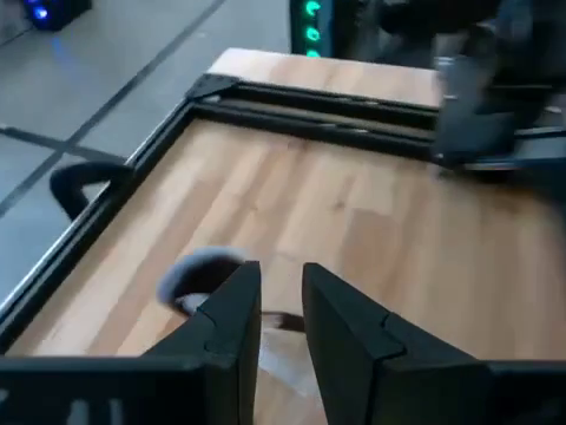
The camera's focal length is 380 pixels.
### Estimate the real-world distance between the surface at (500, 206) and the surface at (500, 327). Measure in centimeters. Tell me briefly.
Best guess: 13.0cm.

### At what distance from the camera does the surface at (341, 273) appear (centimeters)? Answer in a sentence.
That's 34.8cm.

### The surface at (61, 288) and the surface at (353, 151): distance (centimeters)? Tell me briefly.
roughly 34.1cm

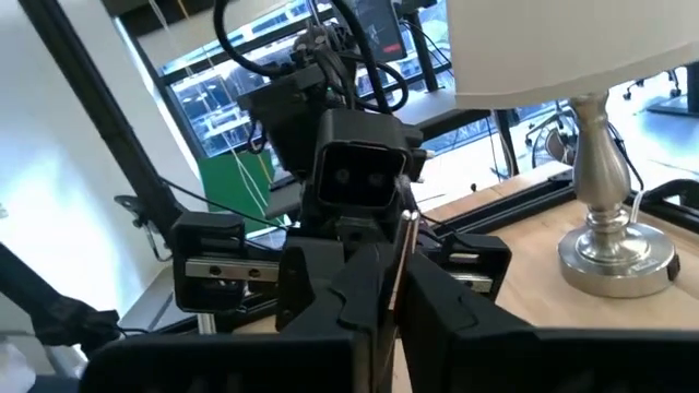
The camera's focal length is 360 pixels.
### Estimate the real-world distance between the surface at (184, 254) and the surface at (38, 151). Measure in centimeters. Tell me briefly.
Best guess: 327.8cm.

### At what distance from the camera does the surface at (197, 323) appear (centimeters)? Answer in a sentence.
That's 69.1cm.

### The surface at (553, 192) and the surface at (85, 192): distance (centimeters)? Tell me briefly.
roughly 331.7cm

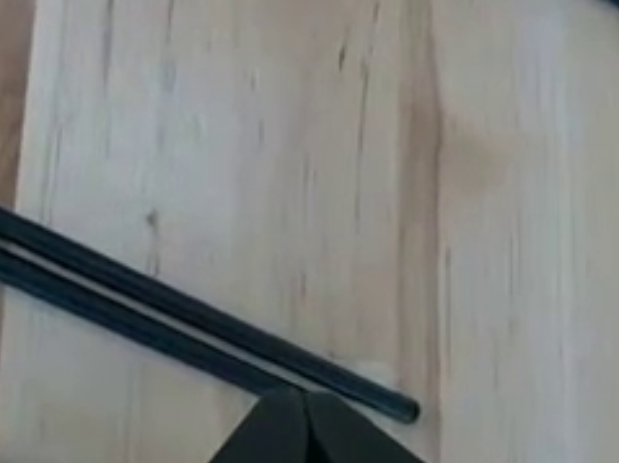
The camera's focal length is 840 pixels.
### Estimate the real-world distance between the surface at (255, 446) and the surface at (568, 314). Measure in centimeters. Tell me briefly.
Best guess: 13.6cm.

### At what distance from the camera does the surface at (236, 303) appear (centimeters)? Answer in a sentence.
That's 18.7cm.

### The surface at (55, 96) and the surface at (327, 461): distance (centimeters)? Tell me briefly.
roughly 13.3cm

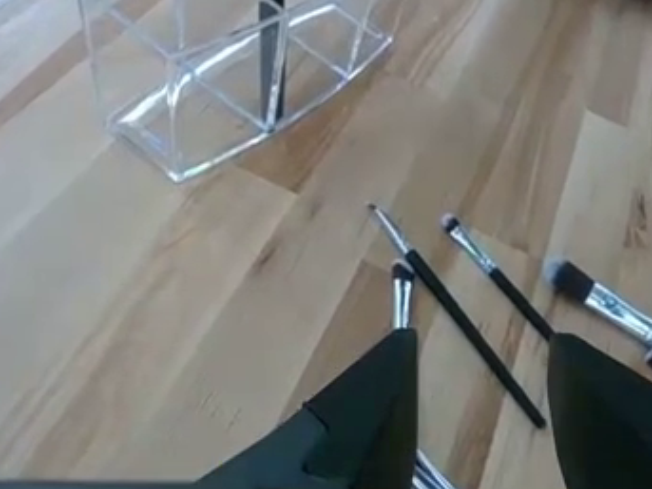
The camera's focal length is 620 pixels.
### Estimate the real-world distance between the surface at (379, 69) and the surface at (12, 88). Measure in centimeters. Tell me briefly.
Best guess: 19.5cm.

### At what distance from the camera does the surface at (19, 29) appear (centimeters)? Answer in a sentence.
That's 35.5cm.

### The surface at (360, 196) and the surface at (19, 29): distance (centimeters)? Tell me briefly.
roughly 19.7cm

